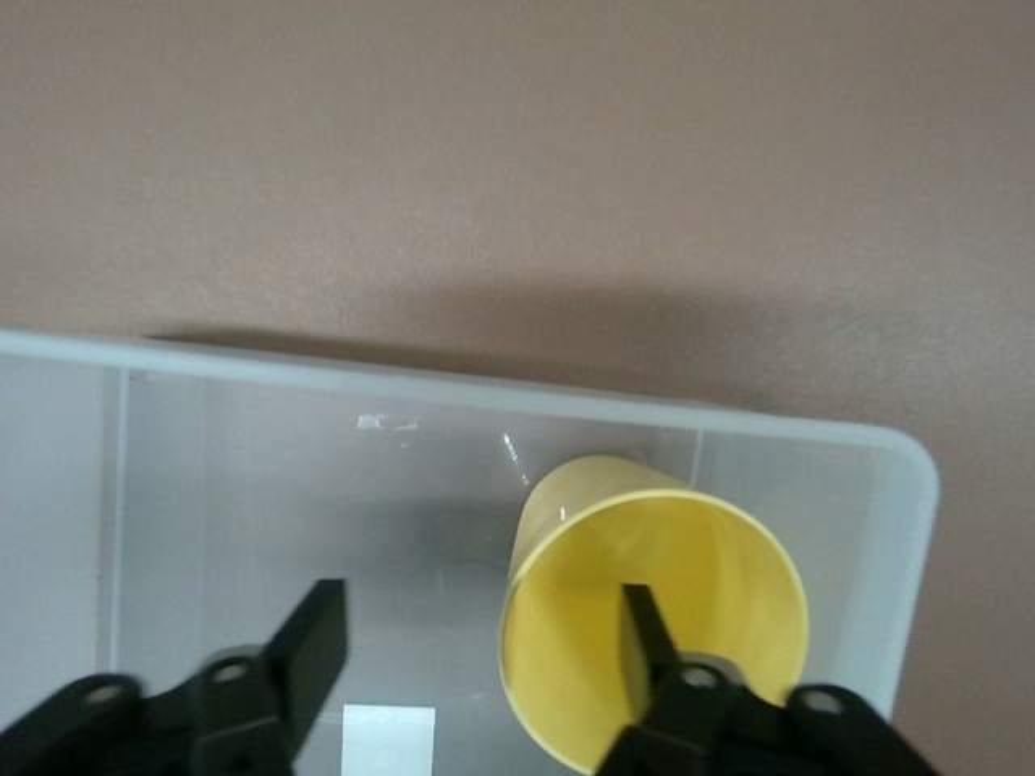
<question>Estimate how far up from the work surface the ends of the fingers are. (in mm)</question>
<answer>about 67 mm</answer>
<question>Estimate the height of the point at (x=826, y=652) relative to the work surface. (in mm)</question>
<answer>about 77 mm</answer>
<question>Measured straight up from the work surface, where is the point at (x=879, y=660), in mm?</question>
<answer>about 94 mm</answer>
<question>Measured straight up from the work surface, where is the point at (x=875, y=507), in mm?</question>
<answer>about 86 mm</answer>
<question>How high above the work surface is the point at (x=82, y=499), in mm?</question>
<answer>about 0 mm</answer>
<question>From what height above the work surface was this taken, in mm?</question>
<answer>about 224 mm</answer>
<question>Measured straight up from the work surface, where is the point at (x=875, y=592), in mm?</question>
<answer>about 90 mm</answer>
